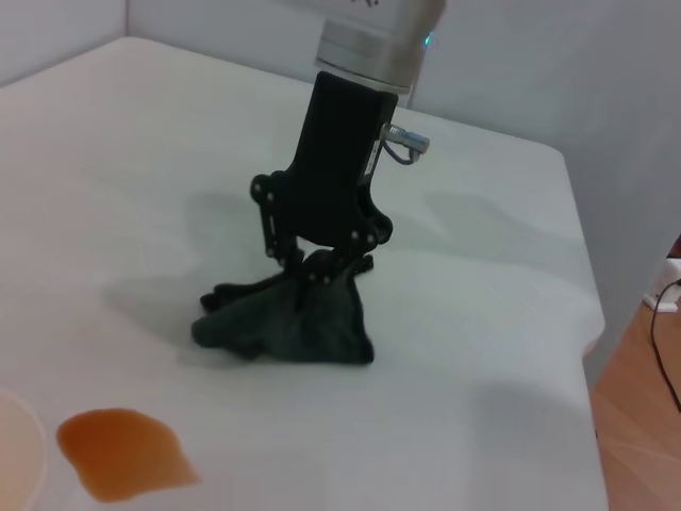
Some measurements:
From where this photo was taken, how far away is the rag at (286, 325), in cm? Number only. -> 40.9
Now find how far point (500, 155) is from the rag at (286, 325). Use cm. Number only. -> 46.2
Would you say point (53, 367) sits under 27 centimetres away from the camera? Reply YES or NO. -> NO
